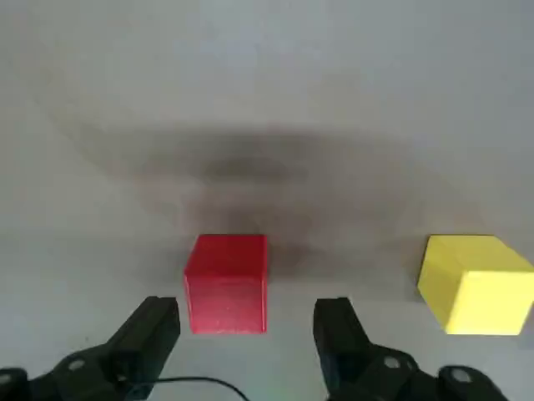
The red cube is roughly 5 centimeters across.
From the lens, the red cube is about 18 centimeters away.
